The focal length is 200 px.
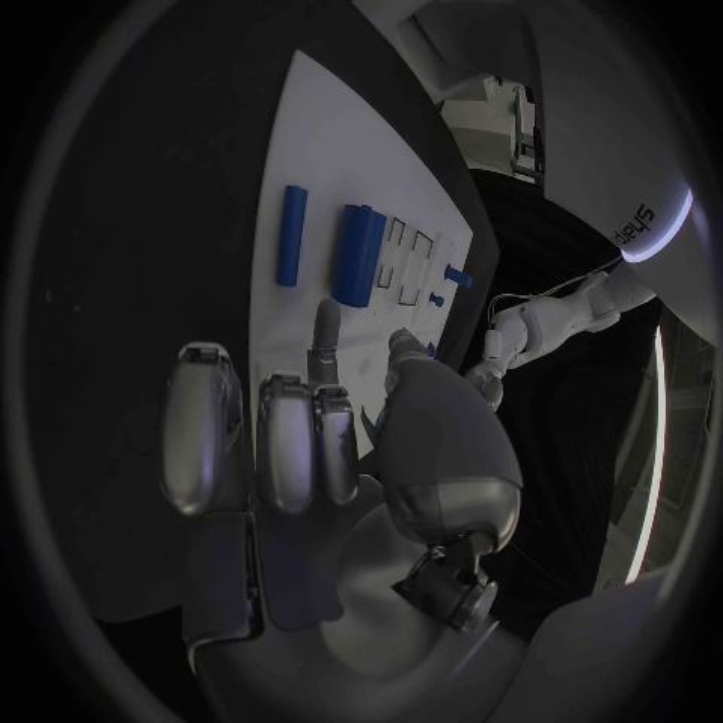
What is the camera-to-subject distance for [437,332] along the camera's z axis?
36.9cm

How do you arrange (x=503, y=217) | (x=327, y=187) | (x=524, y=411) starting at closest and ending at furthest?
(x=327, y=187)
(x=524, y=411)
(x=503, y=217)

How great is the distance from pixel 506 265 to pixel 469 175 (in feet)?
3.205

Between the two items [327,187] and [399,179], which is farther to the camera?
[399,179]

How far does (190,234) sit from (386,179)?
0.523ft

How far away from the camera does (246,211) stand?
10.0 centimetres

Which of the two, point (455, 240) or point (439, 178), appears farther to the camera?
point (455, 240)

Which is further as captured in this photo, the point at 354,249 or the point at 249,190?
the point at 354,249

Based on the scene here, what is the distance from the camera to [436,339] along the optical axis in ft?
1.238

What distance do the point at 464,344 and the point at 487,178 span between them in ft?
3.478

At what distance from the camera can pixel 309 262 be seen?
14.1 centimetres

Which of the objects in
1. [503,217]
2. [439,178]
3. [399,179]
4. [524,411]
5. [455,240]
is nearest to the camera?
[399,179]

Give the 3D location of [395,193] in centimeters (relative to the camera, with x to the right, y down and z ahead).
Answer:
(3.8, -13.0, 17.0)

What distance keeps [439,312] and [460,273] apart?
73 millimetres

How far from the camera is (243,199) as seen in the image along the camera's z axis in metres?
0.096

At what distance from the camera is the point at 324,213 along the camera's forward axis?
132 mm

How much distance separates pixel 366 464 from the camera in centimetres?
41.9

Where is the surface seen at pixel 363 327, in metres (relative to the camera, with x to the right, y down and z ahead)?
(0.008, -0.028, 0.211)

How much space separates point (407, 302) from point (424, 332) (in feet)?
0.370

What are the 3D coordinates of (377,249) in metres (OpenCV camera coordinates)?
(0.016, -0.067, 0.144)

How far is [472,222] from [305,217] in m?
0.344

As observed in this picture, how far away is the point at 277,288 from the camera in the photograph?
131 millimetres

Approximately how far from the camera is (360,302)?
155mm
